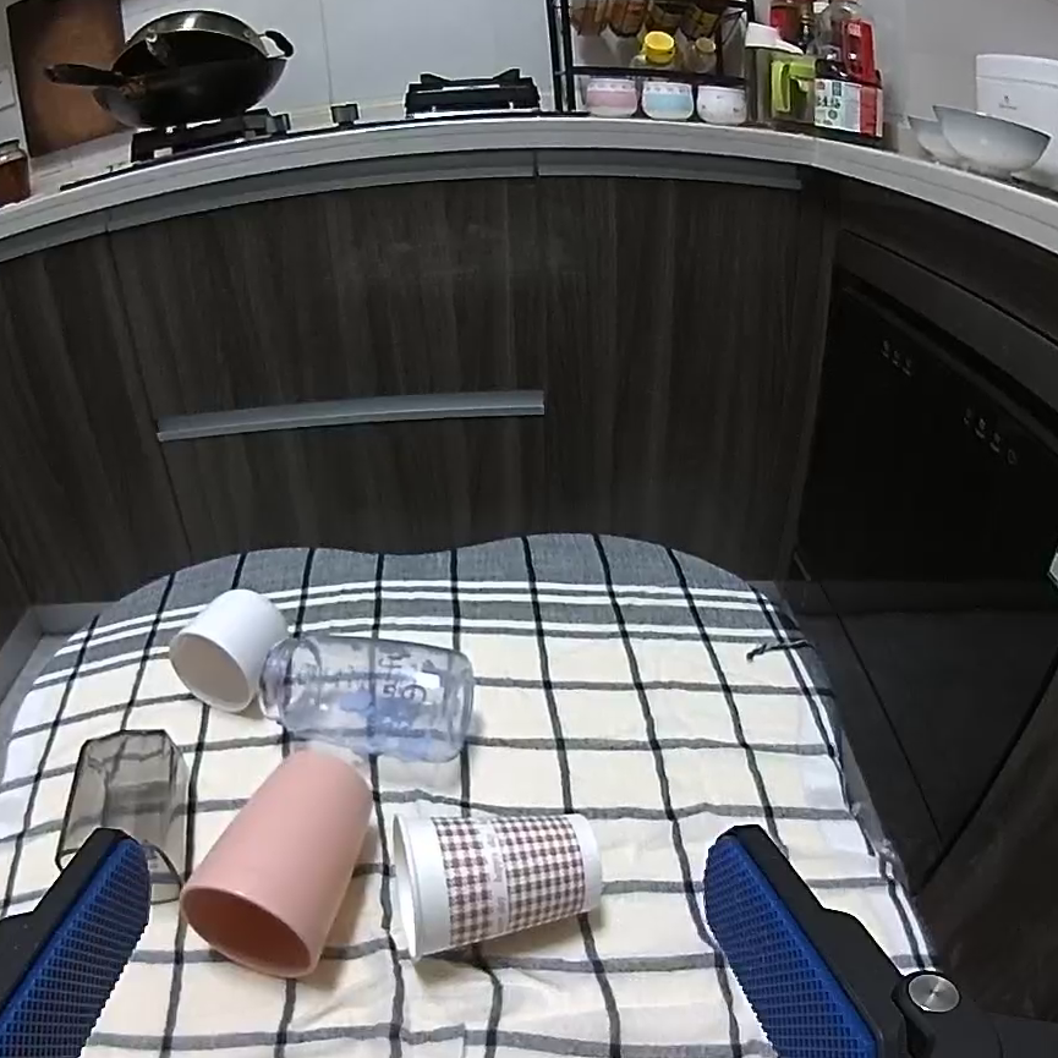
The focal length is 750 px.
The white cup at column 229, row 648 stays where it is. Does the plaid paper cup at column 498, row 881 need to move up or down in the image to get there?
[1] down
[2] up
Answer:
2
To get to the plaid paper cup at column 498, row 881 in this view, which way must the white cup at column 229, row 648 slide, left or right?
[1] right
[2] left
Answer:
1
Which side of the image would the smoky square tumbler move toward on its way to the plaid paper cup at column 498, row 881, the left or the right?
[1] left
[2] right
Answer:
2
